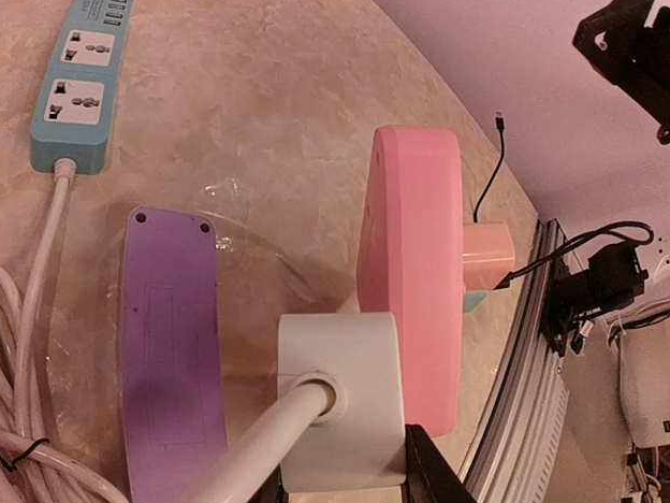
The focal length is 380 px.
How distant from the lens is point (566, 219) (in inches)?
25.73

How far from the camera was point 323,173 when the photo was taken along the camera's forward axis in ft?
1.036

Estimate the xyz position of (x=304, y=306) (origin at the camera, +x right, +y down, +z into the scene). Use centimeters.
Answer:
(-2.1, 3.7, 25.5)

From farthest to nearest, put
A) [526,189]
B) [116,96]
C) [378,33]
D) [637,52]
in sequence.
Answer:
[526,189] → [378,33] → [116,96] → [637,52]

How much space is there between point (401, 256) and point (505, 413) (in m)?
0.314

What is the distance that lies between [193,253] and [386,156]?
11.3 centimetres

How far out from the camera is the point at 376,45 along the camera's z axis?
485 millimetres

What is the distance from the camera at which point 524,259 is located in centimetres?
50.4

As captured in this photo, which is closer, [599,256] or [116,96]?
[116,96]

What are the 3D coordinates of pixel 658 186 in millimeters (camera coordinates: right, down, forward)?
(592, -120, 510)

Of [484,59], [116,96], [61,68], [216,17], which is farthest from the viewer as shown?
[484,59]

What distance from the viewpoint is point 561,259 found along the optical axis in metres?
0.588

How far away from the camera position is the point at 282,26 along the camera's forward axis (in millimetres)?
369

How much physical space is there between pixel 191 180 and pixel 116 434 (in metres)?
0.164

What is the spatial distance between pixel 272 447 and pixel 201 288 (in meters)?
0.137

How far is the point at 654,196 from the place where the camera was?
52.2cm

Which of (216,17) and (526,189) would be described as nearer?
(216,17)

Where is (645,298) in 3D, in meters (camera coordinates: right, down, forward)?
(0.665, 0.099, 0.617)

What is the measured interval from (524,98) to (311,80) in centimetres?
44.0

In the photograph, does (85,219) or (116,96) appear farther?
(116,96)

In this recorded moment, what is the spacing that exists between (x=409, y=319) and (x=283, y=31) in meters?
0.360

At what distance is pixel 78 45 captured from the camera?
0.182m

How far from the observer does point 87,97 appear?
17.8 cm
